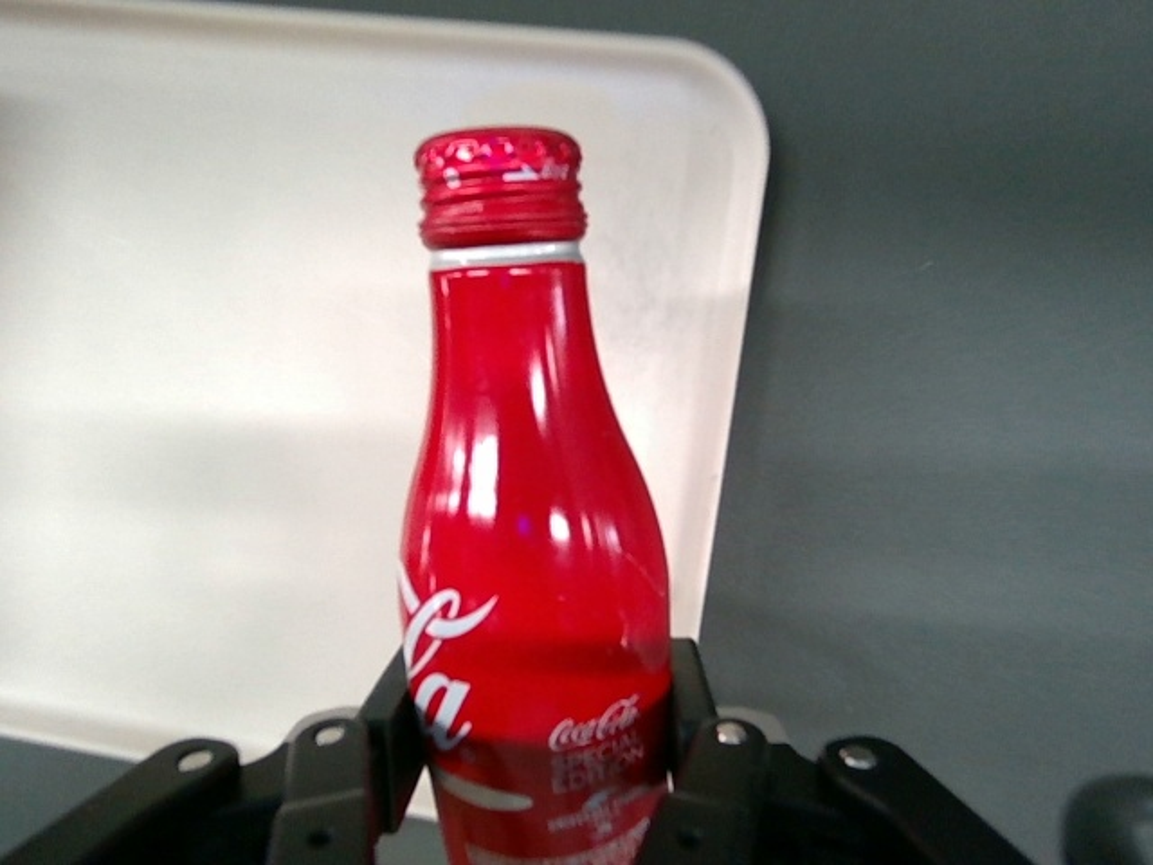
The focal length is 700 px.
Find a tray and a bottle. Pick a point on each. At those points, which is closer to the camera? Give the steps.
Tray: at (213, 301), depth ≈ 24.5 cm
Bottle: at (534, 575), depth ≈ 10.7 cm
Comparison: 10.7 < 24.5
Answer: bottle
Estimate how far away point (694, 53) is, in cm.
21.3
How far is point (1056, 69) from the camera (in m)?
0.209
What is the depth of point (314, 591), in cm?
25.1
